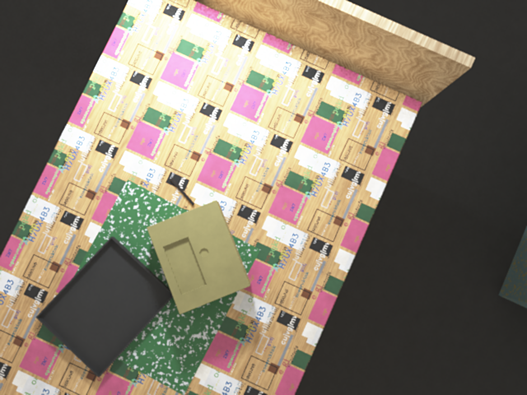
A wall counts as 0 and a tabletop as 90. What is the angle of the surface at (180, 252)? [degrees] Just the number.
90
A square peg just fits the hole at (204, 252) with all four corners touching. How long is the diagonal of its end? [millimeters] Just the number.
18
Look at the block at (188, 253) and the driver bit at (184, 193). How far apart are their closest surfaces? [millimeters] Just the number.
13
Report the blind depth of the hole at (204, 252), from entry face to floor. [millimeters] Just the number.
3
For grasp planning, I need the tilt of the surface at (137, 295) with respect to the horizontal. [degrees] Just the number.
0
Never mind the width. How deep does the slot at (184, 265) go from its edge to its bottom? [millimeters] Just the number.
6
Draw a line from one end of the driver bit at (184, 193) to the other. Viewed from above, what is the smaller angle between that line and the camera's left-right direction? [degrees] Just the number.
48
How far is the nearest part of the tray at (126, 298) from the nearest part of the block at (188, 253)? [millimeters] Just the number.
6
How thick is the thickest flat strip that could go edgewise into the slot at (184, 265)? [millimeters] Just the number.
54
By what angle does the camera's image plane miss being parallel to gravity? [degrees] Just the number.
85
